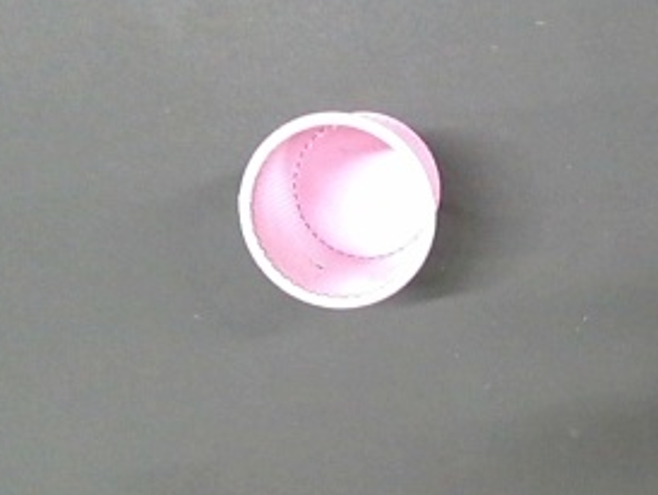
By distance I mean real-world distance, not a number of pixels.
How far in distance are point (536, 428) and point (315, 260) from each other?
16.8cm

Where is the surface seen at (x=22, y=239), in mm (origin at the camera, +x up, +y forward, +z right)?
(2, 573, -169)

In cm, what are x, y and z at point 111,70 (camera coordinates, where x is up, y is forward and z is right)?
(9.2, 54.6, -11.3)

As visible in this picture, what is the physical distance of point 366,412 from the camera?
0.557 m

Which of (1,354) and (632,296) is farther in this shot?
(1,354)

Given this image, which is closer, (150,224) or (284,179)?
(284,179)

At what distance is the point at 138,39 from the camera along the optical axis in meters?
0.540

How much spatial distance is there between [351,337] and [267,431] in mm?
79

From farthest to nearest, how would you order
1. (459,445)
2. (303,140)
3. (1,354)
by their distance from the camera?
1. (1,354)
2. (459,445)
3. (303,140)

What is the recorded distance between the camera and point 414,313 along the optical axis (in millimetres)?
542

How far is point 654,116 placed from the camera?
49.9 cm

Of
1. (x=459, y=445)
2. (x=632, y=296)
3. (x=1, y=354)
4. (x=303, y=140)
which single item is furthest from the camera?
(x=1, y=354)

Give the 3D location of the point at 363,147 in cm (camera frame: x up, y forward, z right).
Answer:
(5.3, 52.5, 2.1)

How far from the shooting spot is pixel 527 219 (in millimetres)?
521

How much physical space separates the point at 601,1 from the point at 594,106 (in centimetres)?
5.4

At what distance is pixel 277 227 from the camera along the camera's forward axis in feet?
1.587

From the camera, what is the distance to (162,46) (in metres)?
0.539

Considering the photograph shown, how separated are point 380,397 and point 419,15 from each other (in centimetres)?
21.6

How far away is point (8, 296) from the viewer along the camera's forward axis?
1.906 feet

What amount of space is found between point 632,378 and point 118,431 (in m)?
0.311

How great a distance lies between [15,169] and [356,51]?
202mm

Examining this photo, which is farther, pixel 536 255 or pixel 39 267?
pixel 39 267

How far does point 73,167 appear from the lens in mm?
560
